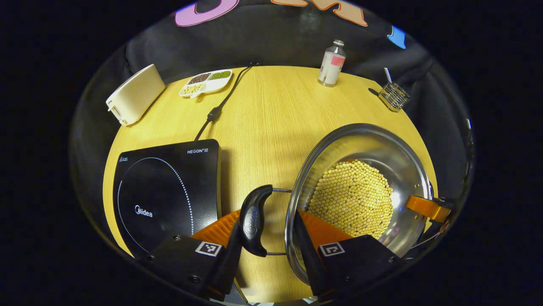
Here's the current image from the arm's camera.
Question: What's the camera's distance to the induction cooktop located at (x=166, y=187) (cm)? Round it.
Answer: The induction cooktop located at (x=166, y=187) has a depth from the camera of 14cm.

Question: Depth estimate for pixel (x=298, y=186), please. [cm] Round it.
Answer: Seen from the camera, pixel (x=298, y=186) lies at a depth of 13cm.

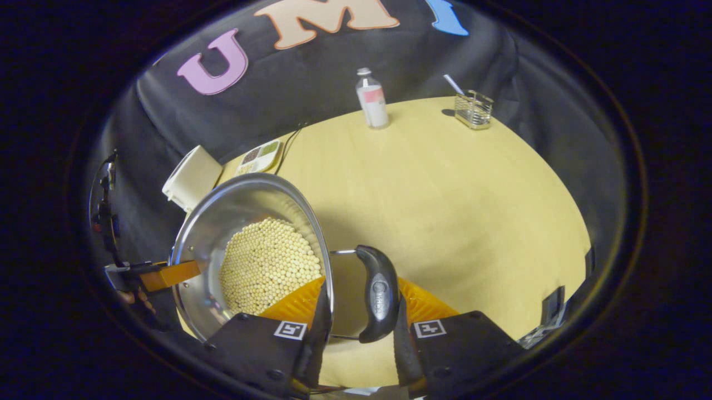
Question: What's the camera's distance to pixel (x=405, y=156) (cm)? Round it.
Answer: Pixel (x=405, y=156) has a depth from the camera of 35cm.

Question: Depth estimate for pixel (x=326, y=300), please. [cm] Round it.
Answer: Seen from the camera, pixel (x=326, y=300) lies at a depth of 10cm.

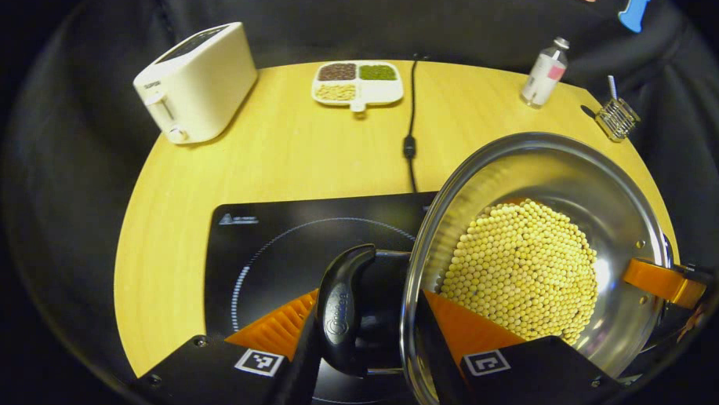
Question: What's the camera's distance to the white toaster located at (x=194, y=82) (cm)? Round it.
Answer: The white toaster located at (x=194, y=82) has a depth from the camera of 25cm.

Question: Depth estimate for the wooden table located at (x=312, y=145), please. [cm] Round it.
Answer: Seen from the camera, the wooden table located at (x=312, y=145) lies at a depth of 35cm.

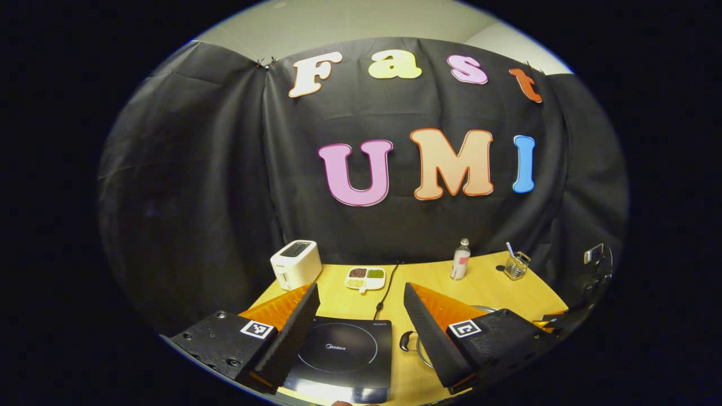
Question: What's the camera's distance to pixel (x=371, y=180) (cm)? Round it.
Answer: Pixel (x=371, y=180) has a depth from the camera of 71cm.

Question: Depth estimate for pixel (x=465, y=281), please. [cm] Round it.
Answer: Seen from the camera, pixel (x=465, y=281) lies at a depth of 58cm.

